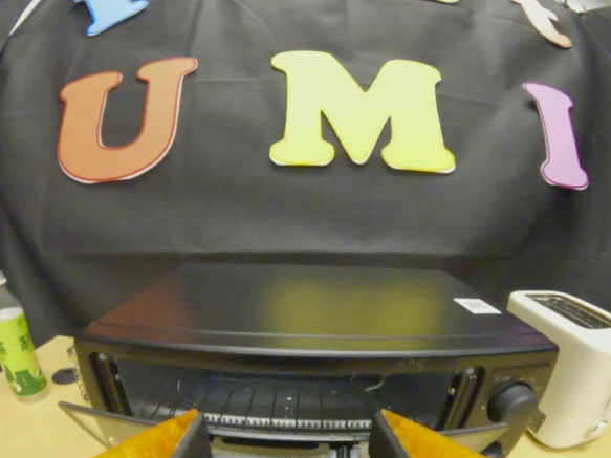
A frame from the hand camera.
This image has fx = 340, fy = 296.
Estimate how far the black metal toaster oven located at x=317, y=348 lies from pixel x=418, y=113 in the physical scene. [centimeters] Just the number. 59.7
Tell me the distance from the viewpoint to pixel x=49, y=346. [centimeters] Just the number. 47.6
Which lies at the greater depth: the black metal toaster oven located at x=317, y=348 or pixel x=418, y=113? pixel x=418, y=113
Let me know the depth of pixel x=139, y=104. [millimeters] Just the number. 587
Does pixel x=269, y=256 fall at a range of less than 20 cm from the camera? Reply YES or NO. NO
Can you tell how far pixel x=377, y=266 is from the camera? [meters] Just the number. 0.565
